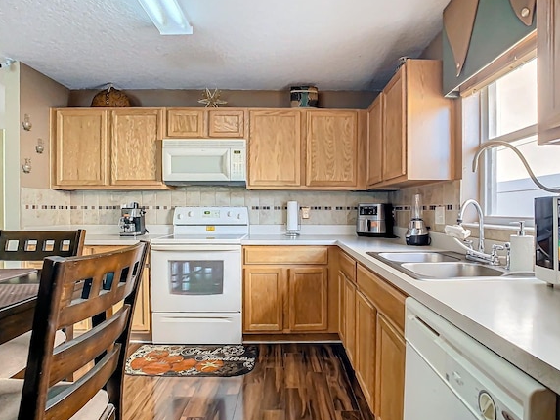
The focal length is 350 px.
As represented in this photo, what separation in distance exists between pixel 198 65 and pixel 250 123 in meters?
0.61

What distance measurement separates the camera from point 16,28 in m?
2.30

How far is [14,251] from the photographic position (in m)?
1.68

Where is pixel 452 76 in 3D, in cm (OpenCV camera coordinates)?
(94, -73, 187)

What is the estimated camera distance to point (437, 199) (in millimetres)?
2296

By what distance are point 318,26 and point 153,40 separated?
1.12m

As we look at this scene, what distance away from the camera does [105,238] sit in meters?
2.94

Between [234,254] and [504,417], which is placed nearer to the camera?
[504,417]

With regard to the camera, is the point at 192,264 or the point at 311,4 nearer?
the point at 311,4

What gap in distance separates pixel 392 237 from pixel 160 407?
217cm

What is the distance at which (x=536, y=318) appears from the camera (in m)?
0.77

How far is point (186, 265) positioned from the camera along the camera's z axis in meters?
2.79

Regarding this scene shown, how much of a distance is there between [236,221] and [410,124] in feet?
6.02

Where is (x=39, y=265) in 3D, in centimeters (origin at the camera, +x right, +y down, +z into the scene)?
(-202, 47, 297)

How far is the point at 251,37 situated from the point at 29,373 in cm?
224

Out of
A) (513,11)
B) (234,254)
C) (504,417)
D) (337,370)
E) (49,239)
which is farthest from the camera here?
(234,254)

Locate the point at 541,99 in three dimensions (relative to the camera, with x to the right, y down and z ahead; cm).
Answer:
(80, -34, 104)

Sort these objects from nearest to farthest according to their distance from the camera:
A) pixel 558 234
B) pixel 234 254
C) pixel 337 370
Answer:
pixel 558 234, pixel 337 370, pixel 234 254

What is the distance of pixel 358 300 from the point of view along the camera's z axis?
80.1 inches

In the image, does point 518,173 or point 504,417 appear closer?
point 504,417

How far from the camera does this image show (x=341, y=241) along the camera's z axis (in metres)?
2.63

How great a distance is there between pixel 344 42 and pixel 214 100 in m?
1.35

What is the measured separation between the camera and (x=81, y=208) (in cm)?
342
